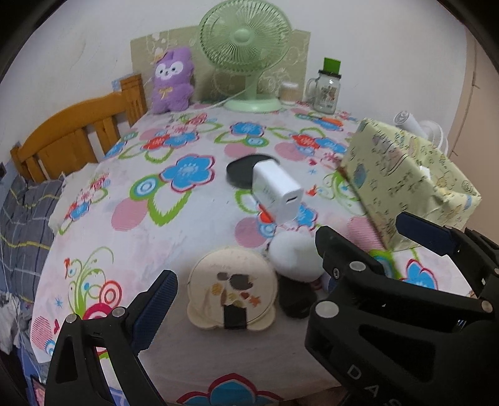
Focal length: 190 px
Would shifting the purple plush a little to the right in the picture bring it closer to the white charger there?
yes
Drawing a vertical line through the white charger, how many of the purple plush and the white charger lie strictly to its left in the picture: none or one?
one
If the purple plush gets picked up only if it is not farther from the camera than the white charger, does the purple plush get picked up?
no
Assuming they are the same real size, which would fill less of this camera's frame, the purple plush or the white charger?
the purple plush
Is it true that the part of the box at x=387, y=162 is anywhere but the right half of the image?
no
